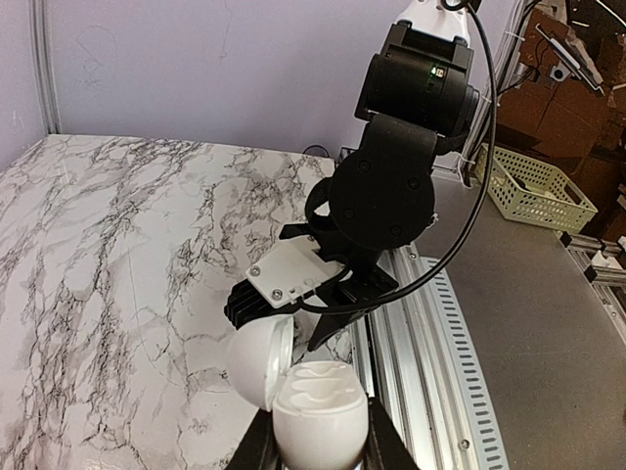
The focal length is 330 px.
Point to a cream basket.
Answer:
[533, 186]

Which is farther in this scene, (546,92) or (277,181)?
(546,92)

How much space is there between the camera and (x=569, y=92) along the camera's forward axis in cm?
162.7

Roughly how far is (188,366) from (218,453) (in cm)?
9.2

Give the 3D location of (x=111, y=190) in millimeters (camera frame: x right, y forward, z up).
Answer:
(-344, 471, 85)

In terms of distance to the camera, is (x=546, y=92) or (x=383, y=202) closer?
(x=383, y=202)

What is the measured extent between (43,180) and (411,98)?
24.59 inches

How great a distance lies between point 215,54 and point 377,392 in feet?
2.098

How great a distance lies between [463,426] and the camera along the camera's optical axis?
0.284 meters

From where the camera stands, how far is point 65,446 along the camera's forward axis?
19.5 cm

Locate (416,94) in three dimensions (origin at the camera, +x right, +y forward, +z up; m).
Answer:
(0.068, 0.210, 0.103)

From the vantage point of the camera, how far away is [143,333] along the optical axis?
30.6 cm

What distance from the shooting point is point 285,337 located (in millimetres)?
93

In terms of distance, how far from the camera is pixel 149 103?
61.5cm

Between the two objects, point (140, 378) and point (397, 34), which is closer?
point (397, 34)

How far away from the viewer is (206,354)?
0.306 m

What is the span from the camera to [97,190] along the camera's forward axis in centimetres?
46.5

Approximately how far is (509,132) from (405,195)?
2.151 meters
